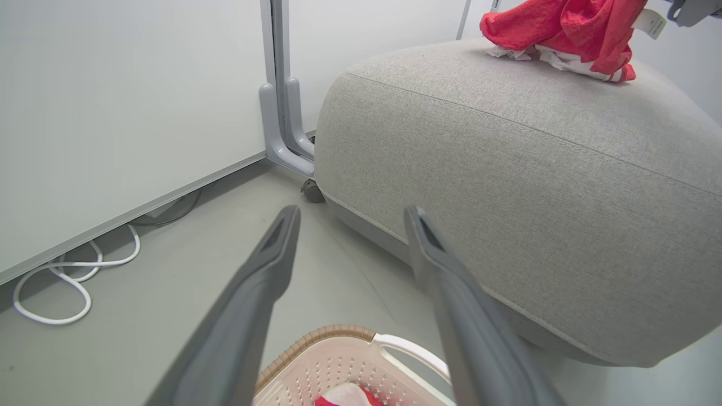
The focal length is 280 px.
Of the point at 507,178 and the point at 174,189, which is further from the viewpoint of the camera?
the point at 174,189

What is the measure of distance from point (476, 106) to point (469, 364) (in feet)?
1.04

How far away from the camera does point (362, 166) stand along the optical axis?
42.3 centimetres

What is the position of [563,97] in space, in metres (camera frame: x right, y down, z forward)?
(0.231, -0.110, 0.307)

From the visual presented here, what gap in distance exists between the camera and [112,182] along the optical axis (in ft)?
1.46

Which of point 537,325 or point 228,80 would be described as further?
point 228,80

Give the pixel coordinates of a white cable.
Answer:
[73, 282]

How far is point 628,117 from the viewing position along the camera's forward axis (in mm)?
280

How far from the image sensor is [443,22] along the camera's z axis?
1165mm

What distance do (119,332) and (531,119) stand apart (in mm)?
631

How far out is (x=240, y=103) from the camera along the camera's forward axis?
0.59 metres

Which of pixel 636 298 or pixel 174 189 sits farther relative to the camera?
pixel 174 189

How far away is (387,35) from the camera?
0.90 m

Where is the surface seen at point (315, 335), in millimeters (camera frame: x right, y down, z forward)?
(-45, 141, 273)

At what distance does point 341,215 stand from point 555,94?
378mm

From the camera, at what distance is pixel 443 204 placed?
0.36 m

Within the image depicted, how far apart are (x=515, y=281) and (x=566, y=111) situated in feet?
0.67

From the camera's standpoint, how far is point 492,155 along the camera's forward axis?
30.3 cm
